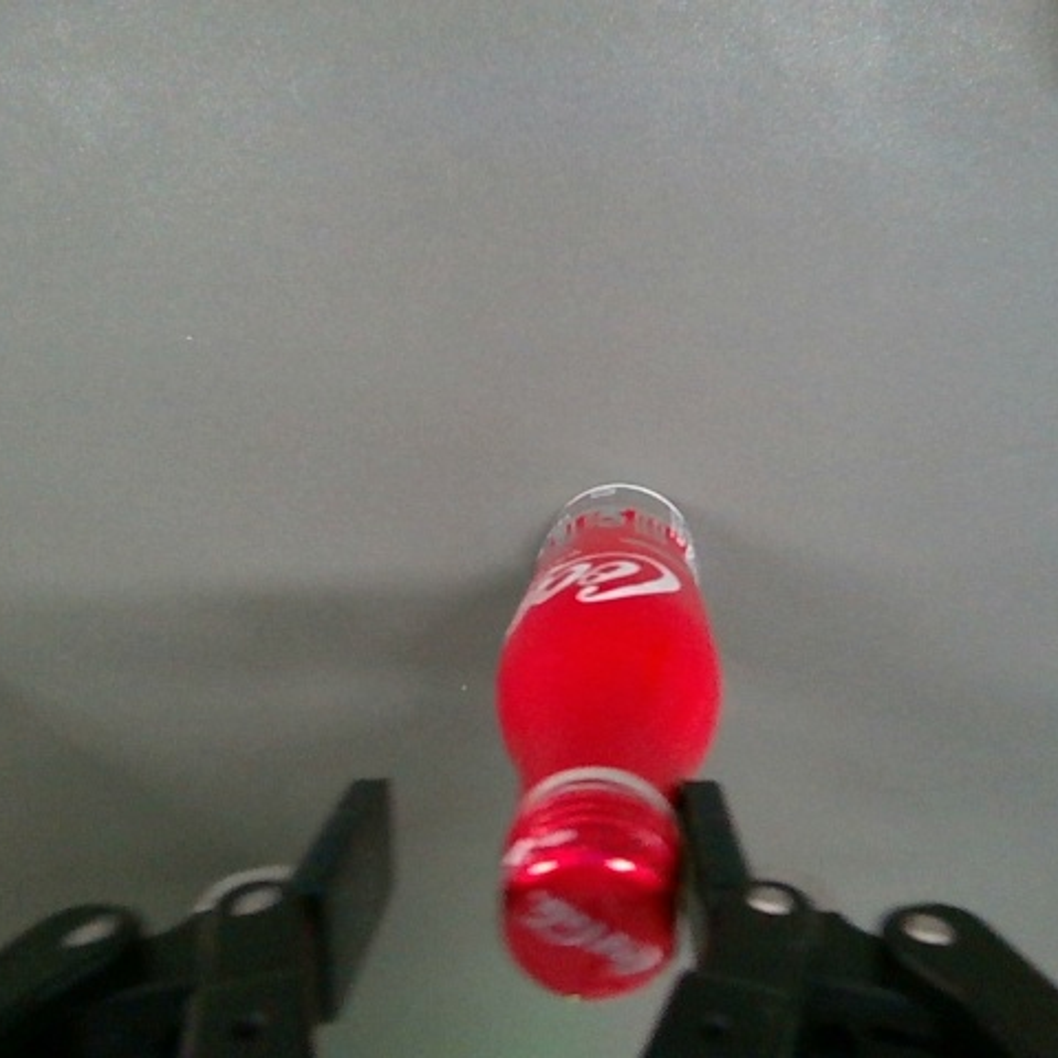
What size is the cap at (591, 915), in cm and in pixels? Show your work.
True size ≈ 3.3 cm
Edge pixels: (591, 770), (591, 997)
Size in pixels = 997 − 770 = 227 px
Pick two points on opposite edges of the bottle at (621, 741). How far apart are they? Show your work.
True size ≈ 3.8 cm
Edge pixels: (505, 741), (708, 741)
Size in pixels = 708 − 505 = 203 px
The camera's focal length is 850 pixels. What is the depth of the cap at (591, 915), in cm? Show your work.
Depth = focal length × true size ÷ size in pixels = 850 × 3.3 ÷ 227 = 12.4 cm
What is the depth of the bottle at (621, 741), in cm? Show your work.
Depth = focal length × true size ÷ size in pixels = 850 × 3.8 ÷ 203 = 15.9 cm
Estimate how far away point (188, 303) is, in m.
0.281
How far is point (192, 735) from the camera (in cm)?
32.0
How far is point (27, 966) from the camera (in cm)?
9.5
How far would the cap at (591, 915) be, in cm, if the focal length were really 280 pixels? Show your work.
Depth = focal length × true size ÷ size in pixels = 280 × 3.3 ÷ 227 = 4.1 cm
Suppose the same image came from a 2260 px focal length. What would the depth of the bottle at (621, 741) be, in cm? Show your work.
Depth = focal length × true size ÷ size in pixels = 2260 × 3.8 ÷ 203 = 42.3 cm
